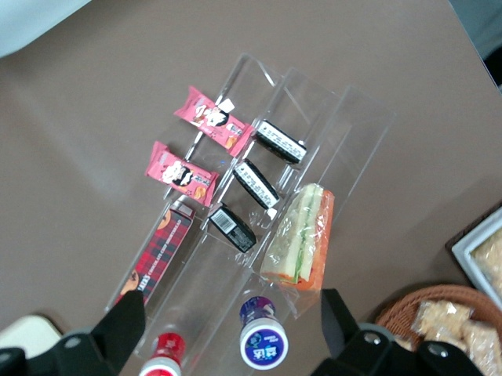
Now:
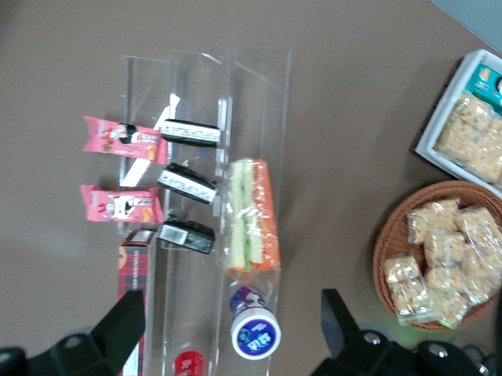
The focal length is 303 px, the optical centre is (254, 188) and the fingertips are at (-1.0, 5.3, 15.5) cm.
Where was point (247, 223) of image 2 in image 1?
[305, 241]
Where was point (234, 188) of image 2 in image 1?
[301, 206]
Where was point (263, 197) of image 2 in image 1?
[324, 226]
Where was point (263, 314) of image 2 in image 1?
[278, 328]
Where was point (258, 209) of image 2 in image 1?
[317, 233]
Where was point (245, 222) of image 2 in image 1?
[304, 239]
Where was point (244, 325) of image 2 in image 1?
[259, 331]
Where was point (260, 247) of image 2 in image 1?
[310, 266]
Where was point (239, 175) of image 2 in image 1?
[309, 196]
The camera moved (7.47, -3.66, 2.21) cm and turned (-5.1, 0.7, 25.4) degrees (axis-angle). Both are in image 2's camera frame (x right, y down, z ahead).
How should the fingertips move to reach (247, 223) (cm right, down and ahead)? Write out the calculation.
In image 1: (305, 241)
Lens distortion: small
Corrected for the turn = (305, 241) rotated by (5.1, -0.7, -25.4) degrees = (313, 189)
Disparity in x = 313 - 247 = 66 px
Pixels from centre = 313 - 254 = 59 px
Depth = (focal length * move right - pixels from centre * move ahead) / disparity = (303 * 7.47 - 59 * 2.21) / 66 = (2263.41 - 130.39) / 66 = 2133.02 / 66 = 32.3 cm
Right of the camera = (x - centre x) * depth / focal length = (247 - 254) * 32.3 / 303 = -0.7 cm
Down from the camera = (y - centre y) * depth / focal length = (223 - 188) * 32.3 / 303 = 3.7 cm
From the fingertips = (right, down, depth) - fingertips = (-0.7, 3.7, 32.3) - (-1.0, 5.3, 15.5) = (0.3, -1.6, 16.8) cm
Between the fingers? no
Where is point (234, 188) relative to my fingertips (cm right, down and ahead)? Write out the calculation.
In image 1: (301, 206)
Lens distortion: small
Corrected for the turn = (301, 206) rotated by (5.1, -0.7, -25.4) degrees = (295, 159)
Disparity in x = 295 - 234 = 61 px
Pixels from centre = 295 - 254 = 41 px
Depth = (focal length * move right - pixels from centre * move ahead) / disparity = (303 * 7.47 - 41 * 2.21) / 61 = (2263.41 - 90.61) / 61 = 2172.8 / 61 = 35.6 cm
Right of the camera = (x - centre x) * depth / focal length = (234 - 254) * 35.6 / 303 = -2.3 cm
Down from the camera = (y - centre y) * depth / focal length = (188 - 188) * 35.6 / 303 = 0.0 cm
From the fingertips = (right, down, depth) - fingertips = (-2.3, 0.0, 35.6) - (-1.0, 5.3, 15.5) = (-1.3, -5.3, 20.1) cm
Between the fingers? no
